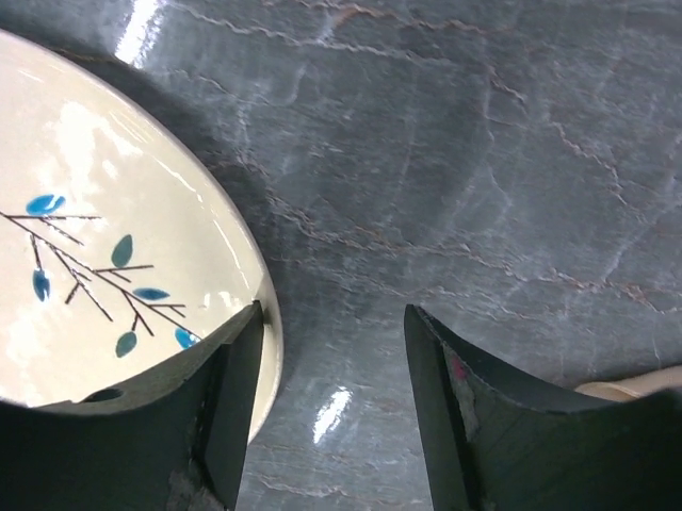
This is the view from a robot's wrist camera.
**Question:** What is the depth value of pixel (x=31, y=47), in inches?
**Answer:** about 4.3 in

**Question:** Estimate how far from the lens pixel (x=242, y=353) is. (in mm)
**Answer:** about 116 mm

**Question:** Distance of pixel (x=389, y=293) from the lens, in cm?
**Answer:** about 16.2 cm

